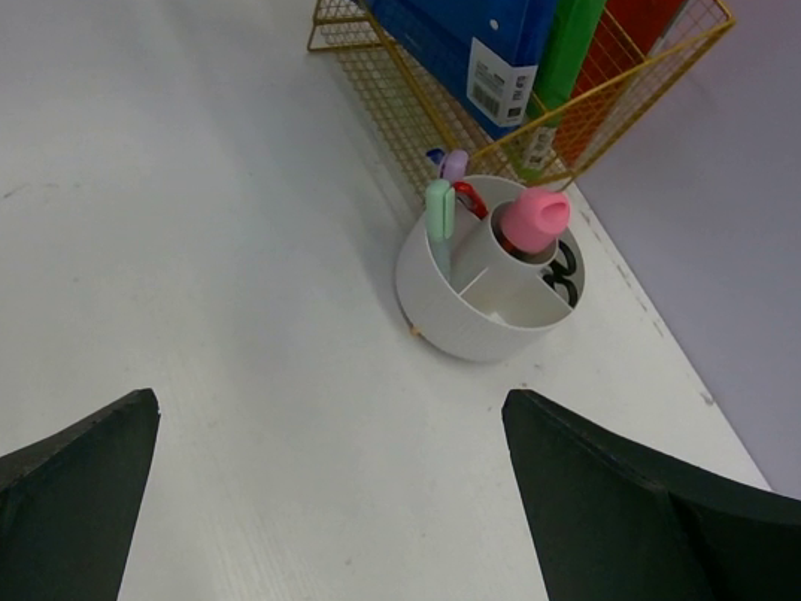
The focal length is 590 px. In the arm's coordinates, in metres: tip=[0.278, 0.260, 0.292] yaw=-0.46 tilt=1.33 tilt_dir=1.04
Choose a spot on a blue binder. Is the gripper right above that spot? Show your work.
Blue binder: at (494, 2)
Going straight down, the gripper lands at: (211, 544)
Gap right in the picture ≈ 0.144 m
Gap up in the picture ≈ 0.339 m
Picture right, in the arm's axes = (cos(yaw), sin(yaw)) = (cos(-0.46), sin(-0.46)) = (0.896, -0.444)
Picture up, in the arm's axes = (-sin(yaw), cos(yaw)) = (0.444, 0.896)
Move = gap right × picture right + gap up × picture up = 0.144 × (0.896, -0.444) + 0.339 × (0.444, 0.896) = (0.280, 0.240) m
Target = tip + move = (0.278, 0.260) + (0.280, 0.240) = (0.558, 0.500) m
Distance to move = √(0.280² + 0.240²) = 0.369 m
Lined up (within 0.02 m)? 0.369 ≥ 0.02, so no
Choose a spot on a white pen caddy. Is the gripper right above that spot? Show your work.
White pen caddy: at (473, 333)
Going straight down, the gripper lands at: (211, 544)
Gap right in the picture ≈ 0.188 m
Gap up in the picture ≈ 0.158 m
Picture right, in the arm's axes = (cos(yaw), sin(yaw)) = (cos(-0.46), sin(-0.46)) = (0.896, -0.444)
Picture up, in the arm's axes = (-sin(yaw), cos(yaw)) = (0.444, 0.896)
Move = gap right × picture right + gap up × picture up = 0.188 × (0.896, -0.444) + 0.158 × (0.444, 0.896) = (0.239, 0.058) m
Target = tip + move = (0.278, 0.260) + (0.239, 0.058) = (0.517, 0.318) m
Distance to move = √(0.239² + 0.058²) = 0.246 m
Lined up (within 0.02 m)? 0.246 ≥ 0.02, so no
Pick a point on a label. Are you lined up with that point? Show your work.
Label: at (500, 87)
Going straight down, the gripper lands at: (211, 544)
Gap right in the picture ≈ 0.174 m
Gap up in the picture ≈ 0.316 m
Picture right, in the arm's axes = (cos(yaw), sin(yaw)) = (cos(-0.46), sin(-0.46)) = (0.896, -0.444)
Picture up, in the arm's axes = (-sin(yaw), cos(yaw)) = (0.444, 0.896)
Move = gap right × picture right + gap up × picture up = 0.174 × (0.896, -0.444) + 0.316 × (0.444, 0.896) = (0.296, 0.206) m
Target = tip + move = (0.278, 0.260) + (0.296, 0.206) = (0.574, 0.466) m
Distance to move = √(0.296² + 0.206²) = 0.361 m
Lined up (within 0.02 m)? 0.361 ≥ 0.02, so no
